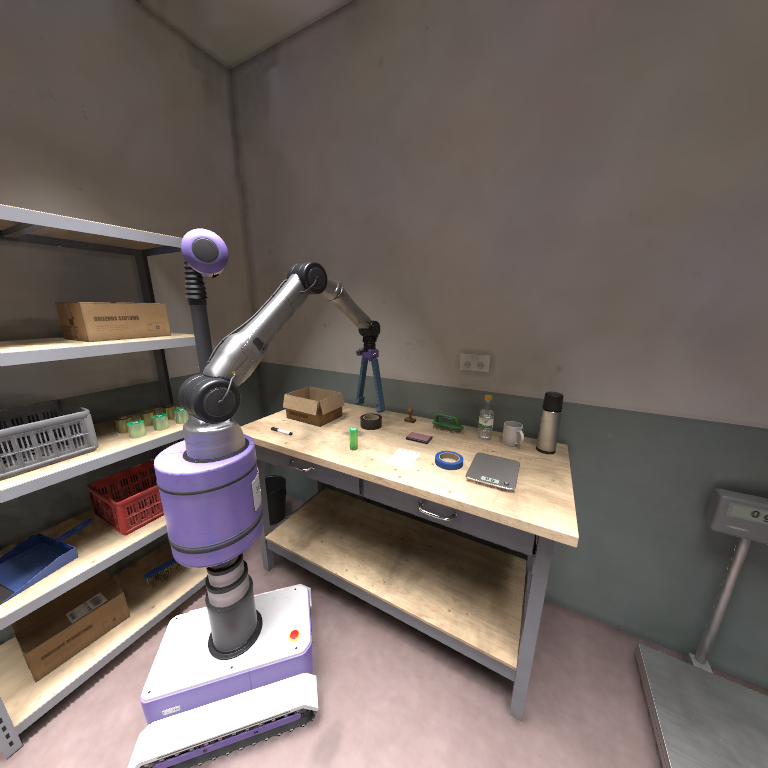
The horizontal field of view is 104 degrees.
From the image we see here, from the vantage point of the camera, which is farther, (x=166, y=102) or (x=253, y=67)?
(x=253, y=67)

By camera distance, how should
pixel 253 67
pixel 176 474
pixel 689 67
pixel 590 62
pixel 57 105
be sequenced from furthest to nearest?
pixel 253 67 > pixel 57 105 > pixel 590 62 > pixel 689 67 > pixel 176 474

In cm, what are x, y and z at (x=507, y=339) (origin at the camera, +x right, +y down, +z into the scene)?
(58.2, -21.0, 140.2)

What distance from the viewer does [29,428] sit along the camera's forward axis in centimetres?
101.8

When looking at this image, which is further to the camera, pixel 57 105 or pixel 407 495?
pixel 57 105

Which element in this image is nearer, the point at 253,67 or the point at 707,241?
the point at 707,241

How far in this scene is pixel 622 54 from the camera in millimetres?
1027

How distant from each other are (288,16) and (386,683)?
3.11m

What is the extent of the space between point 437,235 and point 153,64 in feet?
5.46

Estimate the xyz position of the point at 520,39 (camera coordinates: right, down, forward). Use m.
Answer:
(0.525, -1.325, 1.145)

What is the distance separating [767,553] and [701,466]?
1.267 feet

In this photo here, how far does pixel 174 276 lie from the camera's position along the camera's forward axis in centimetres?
169.1

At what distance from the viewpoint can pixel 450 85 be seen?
4.222 feet

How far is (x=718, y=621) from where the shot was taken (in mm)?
1195

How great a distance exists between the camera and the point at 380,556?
1558mm

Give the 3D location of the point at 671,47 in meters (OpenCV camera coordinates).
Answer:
(0.939, -1.099, 0.972)

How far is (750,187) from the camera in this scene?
0.96 meters

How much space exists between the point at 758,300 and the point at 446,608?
5.333 feet

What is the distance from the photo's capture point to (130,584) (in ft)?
5.10

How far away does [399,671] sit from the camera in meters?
1.28

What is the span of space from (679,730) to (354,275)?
7.550 ft

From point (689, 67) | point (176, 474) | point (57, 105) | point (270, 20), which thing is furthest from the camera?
point (270, 20)

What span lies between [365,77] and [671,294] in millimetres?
1671
